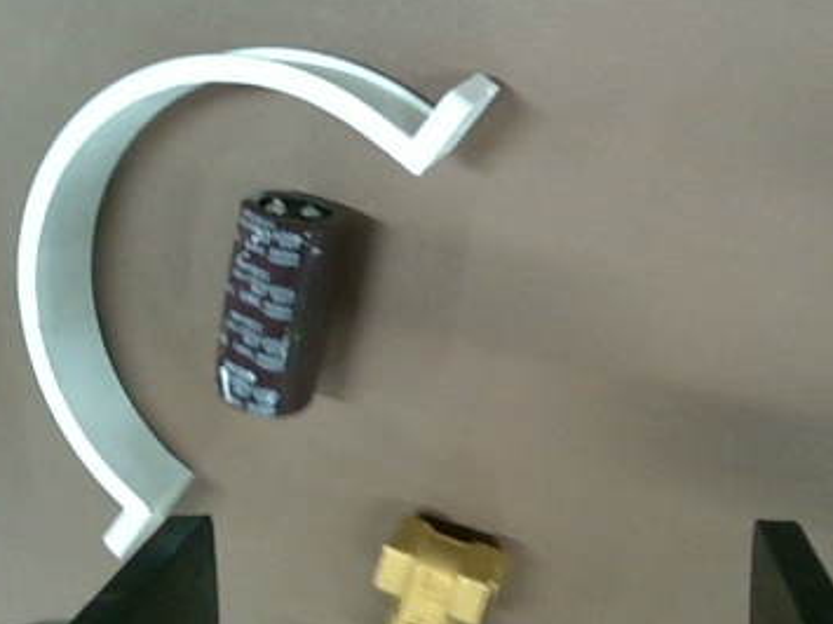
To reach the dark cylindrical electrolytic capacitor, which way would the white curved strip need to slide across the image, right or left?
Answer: left
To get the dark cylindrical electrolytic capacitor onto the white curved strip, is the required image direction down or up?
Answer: up
